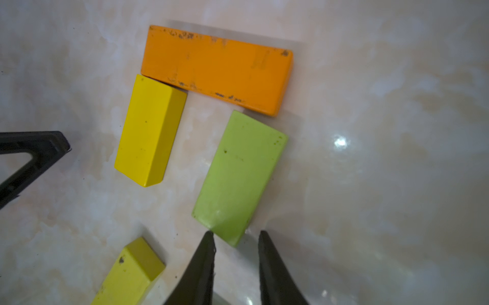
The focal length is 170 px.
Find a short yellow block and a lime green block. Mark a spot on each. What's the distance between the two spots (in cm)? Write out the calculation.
Short yellow block: at (157, 104), depth: about 10.1 cm
Lime green block: at (252, 144), depth: about 8.3 cm
Offset across the image: about 5.9 cm
Depth offset = 10.1 - 8.3 = 1.8 cm
Total distance = sqrt(offset across the image^2 + depth offset^2) = sqrt(5.9^2 + 1.8^2) = 6.2 cm
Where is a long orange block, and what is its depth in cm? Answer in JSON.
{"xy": [240, 72], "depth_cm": 8.5}
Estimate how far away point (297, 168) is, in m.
0.091
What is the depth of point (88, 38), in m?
0.142
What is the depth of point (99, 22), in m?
0.137
